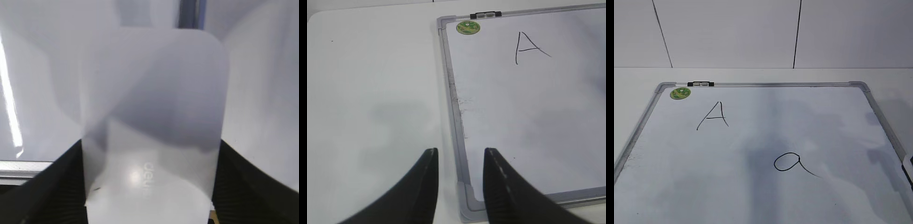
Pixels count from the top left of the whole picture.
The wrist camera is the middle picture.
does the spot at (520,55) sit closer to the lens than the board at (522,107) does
no
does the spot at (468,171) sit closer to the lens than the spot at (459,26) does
yes
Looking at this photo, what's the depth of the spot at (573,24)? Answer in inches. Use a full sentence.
Relative to the camera, the spot at (573,24) sits at a depth of 20.8 in.
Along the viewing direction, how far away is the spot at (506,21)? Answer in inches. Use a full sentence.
The spot at (506,21) appears at a camera distance of 21.5 in.
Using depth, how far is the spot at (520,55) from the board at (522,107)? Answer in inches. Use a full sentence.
Taking depth into account, the spot at (520,55) and the board at (522,107) are 5.4 in apart.
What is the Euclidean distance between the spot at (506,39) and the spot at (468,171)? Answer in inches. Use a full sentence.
The vector from the spot at (506,39) to the spot at (468,171) has a length of 12.3 in.
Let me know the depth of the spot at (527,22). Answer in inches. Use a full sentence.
Looking through the camera, the spot at (527,22) is about 21.2 in away.
